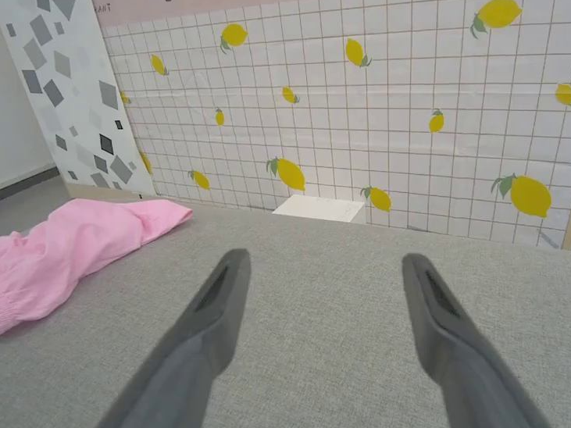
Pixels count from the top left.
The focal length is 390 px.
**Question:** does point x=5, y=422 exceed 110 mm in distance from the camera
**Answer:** yes

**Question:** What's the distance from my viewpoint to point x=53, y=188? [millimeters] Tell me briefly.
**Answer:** Measured from the camera, point x=53, y=188 is 1907 mm away.

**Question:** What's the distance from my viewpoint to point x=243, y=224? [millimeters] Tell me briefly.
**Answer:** Point x=243, y=224 appears at a camera distance of 496 mm.

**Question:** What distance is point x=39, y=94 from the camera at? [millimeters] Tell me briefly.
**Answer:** Relative to the camera, point x=39, y=94 sits at a depth of 1458 mm.

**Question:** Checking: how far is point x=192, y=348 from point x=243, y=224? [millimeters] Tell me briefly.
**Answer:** From point x=192, y=348 to point x=243, y=224 it is 419 mm.

